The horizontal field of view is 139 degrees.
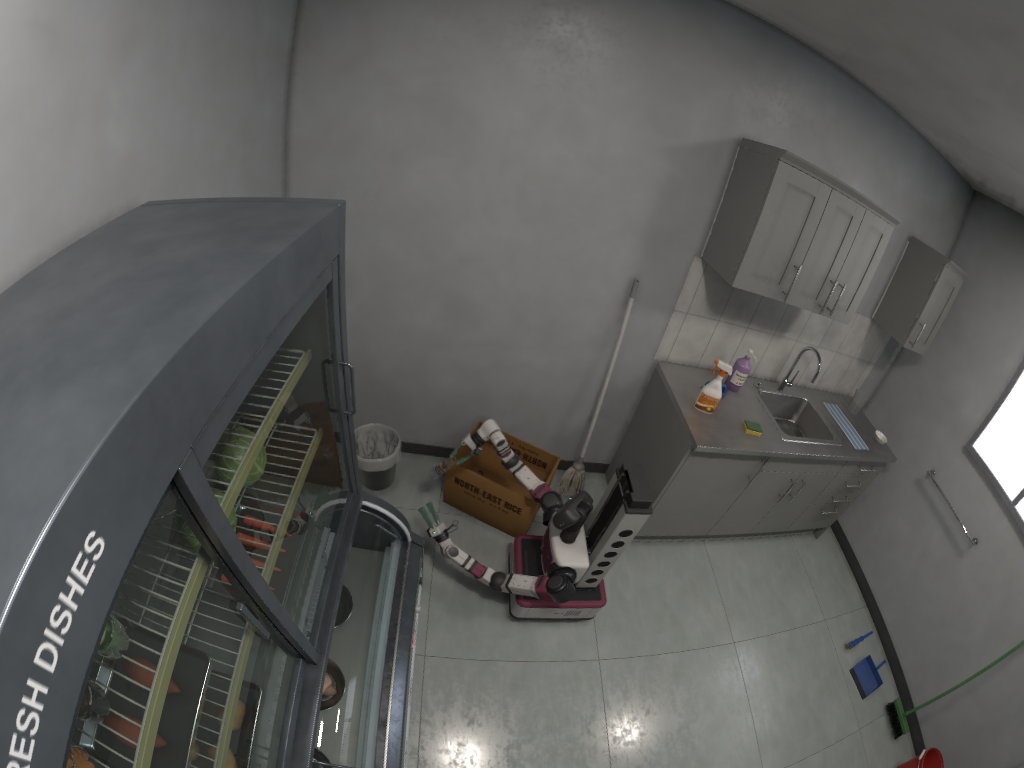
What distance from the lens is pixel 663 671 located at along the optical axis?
165.4 centimetres

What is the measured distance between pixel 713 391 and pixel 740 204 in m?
0.84

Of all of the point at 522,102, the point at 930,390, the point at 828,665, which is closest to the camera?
the point at 522,102

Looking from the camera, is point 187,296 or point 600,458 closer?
point 187,296

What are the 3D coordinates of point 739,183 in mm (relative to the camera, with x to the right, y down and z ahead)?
(952, -839, 1450)

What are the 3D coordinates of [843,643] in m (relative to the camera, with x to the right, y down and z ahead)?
(2.128, 1.666, 1.743)

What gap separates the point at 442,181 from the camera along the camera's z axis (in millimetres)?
1571

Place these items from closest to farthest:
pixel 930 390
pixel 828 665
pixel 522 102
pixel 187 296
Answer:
pixel 187 296
pixel 522 102
pixel 828 665
pixel 930 390

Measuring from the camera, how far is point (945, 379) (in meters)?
1.69

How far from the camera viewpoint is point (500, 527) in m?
2.19

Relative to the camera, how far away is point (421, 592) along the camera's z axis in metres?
1.84

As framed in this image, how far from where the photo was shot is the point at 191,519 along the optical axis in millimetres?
407

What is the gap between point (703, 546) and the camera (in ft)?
7.58

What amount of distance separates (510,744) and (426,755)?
354mm

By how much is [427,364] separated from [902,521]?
3.26m

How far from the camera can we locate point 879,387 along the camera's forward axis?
228.4 cm

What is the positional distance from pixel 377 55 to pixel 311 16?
357mm

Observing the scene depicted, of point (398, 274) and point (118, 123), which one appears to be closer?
point (118, 123)

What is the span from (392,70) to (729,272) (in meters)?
1.57

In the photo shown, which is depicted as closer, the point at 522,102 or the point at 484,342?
the point at 522,102

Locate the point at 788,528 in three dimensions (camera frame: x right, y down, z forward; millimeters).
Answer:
(1834, 958, 2267)

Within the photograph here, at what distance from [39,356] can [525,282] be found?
1.77 m

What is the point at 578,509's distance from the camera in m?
1.49
